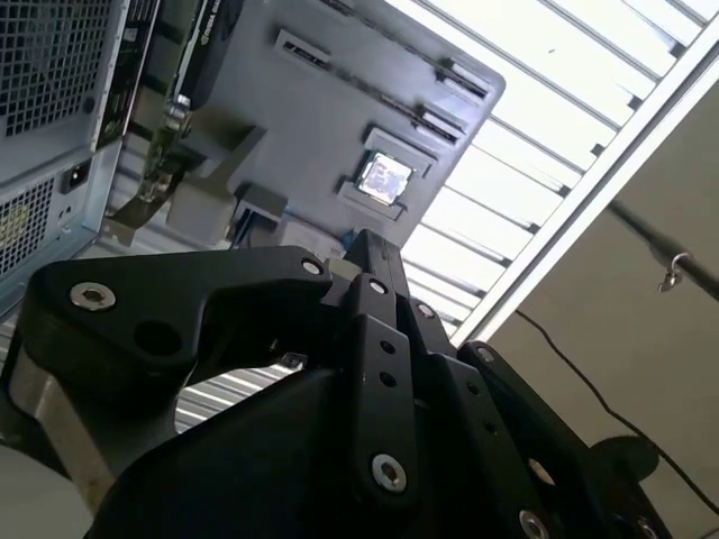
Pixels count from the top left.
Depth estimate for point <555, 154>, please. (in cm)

It's about 35.5 cm away.

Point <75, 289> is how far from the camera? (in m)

Its depth is about 0.070 m.

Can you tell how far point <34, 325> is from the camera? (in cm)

Point <34, 325> sits about 6.5 cm away.

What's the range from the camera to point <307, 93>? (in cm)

Depth: 32.4 cm.

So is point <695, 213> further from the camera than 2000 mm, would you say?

No.

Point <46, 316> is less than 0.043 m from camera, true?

No.

